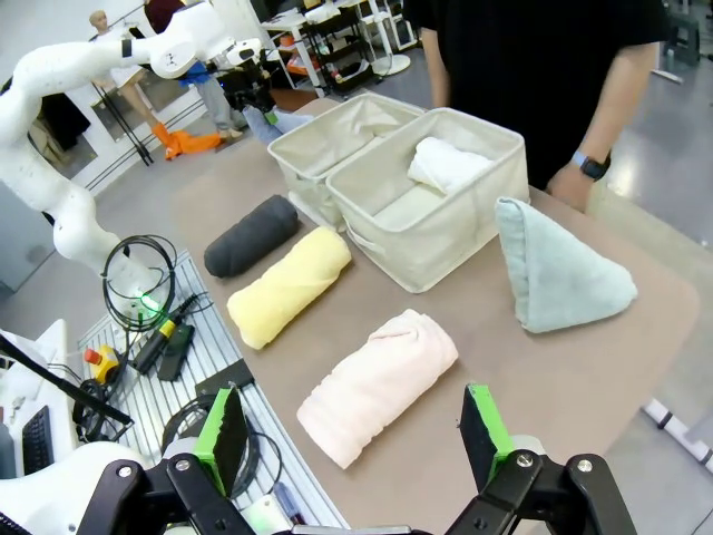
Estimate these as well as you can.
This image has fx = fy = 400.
[INFO] the spot at (286, 128) distance to camera: 96.9 cm
[INFO] the spot at (623, 137) distance to camera: 195.7 cm
[INFO] the spot at (29, 304) distance to camera: 302.5 cm
[INFO] the spot at (401, 243) distance to camera: 54.5 cm
[INFO] the spot at (203, 192) distance to camera: 107.6 cm
